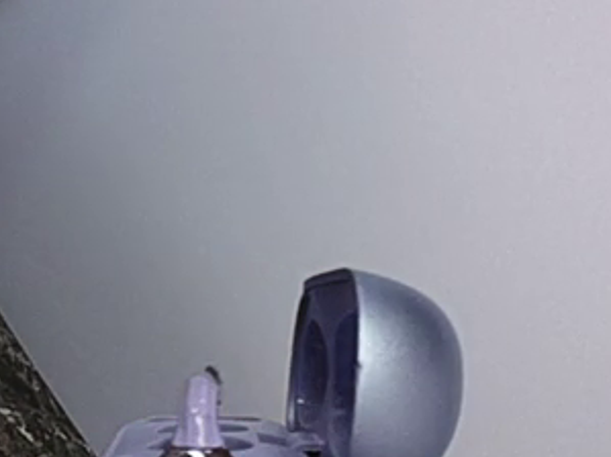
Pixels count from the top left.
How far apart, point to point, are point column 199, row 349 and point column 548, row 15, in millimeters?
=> My estimate is 496 mm.
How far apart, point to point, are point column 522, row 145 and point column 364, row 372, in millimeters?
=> My estimate is 634 mm.
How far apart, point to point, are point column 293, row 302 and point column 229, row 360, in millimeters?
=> My estimate is 85 mm.
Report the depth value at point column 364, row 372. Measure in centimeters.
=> Somewhere near 7.2 cm.
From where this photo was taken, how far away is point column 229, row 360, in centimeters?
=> I'd estimate 68.7 cm.
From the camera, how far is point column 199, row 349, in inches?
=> The camera is 27.4 in from point column 199, row 349.
